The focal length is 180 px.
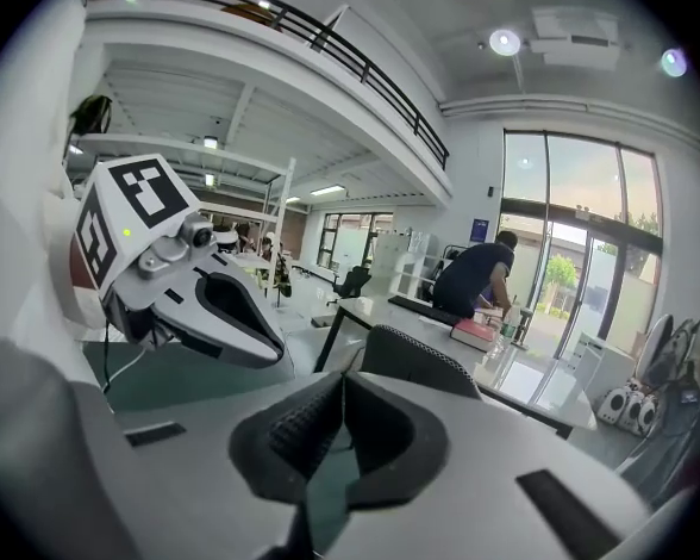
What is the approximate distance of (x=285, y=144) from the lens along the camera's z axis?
2669 millimetres

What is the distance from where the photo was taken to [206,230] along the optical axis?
12.0cm

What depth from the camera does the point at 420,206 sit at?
13.521 ft

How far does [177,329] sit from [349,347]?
129.8cm

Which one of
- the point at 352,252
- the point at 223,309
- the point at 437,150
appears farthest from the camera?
the point at 352,252

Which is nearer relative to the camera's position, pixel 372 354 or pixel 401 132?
pixel 372 354

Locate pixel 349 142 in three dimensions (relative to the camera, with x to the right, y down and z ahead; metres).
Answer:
(0.009, -2.202, 2.479)

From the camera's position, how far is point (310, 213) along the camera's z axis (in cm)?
630.6

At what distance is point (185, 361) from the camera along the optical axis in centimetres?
99.7

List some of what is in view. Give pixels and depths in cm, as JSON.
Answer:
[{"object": "chair", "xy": [418, 358], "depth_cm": 41.7}]

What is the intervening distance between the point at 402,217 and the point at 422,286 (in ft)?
6.542

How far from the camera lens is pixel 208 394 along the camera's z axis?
0.842 meters

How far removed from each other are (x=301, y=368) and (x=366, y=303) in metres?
0.924

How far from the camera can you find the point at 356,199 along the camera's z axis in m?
5.457

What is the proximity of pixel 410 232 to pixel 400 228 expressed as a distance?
27.06 inches

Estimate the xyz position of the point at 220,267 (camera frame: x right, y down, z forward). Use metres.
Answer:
(-0.122, -0.012, 0.148)

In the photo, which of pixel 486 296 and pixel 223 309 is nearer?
pixel 223 309

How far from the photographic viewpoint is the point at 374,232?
17.503 feet
